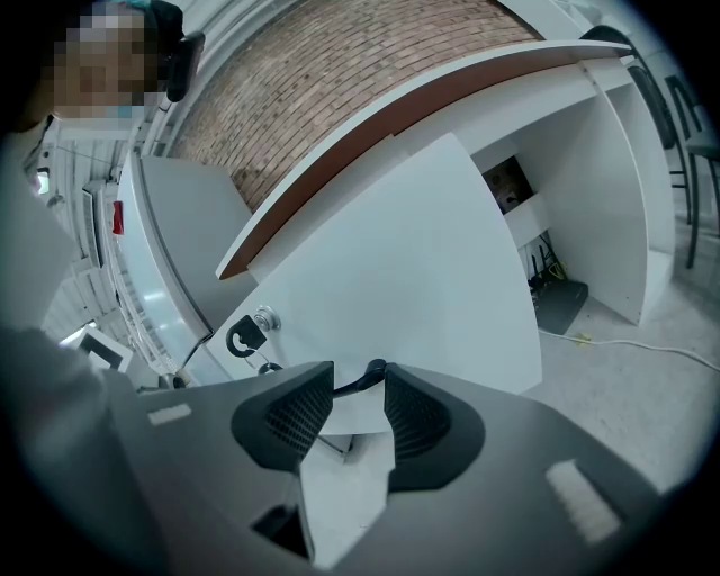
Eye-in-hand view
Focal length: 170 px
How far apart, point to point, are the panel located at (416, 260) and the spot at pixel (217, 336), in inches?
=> 8.3
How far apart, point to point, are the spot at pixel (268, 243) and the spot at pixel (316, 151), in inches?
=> 6.7
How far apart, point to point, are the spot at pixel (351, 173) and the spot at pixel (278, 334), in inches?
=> 8.1
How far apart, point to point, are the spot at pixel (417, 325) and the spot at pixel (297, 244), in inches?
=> 8.3
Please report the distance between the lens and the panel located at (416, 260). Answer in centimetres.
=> 10.2
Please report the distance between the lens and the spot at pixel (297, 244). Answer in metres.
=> 0.248
